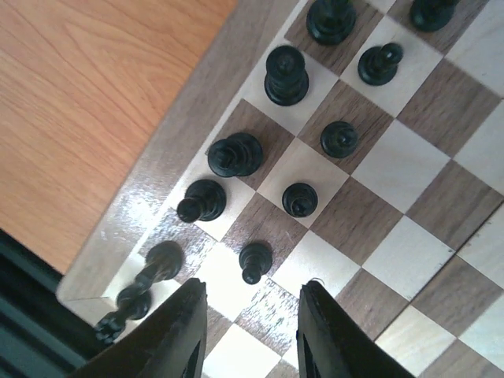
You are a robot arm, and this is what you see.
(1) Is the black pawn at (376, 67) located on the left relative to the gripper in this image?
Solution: No.
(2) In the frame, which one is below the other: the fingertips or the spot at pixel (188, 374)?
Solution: The spot at pixel (188, 374) appears below the fingertips in the frame.
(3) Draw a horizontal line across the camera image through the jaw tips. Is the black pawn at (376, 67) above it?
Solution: Yes.
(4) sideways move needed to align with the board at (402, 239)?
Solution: 6.6 cm right, roughly.
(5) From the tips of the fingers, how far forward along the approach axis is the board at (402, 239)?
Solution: Something like 4.5 cm.
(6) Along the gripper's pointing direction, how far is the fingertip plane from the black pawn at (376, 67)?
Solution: Around 5.8 cm forward.
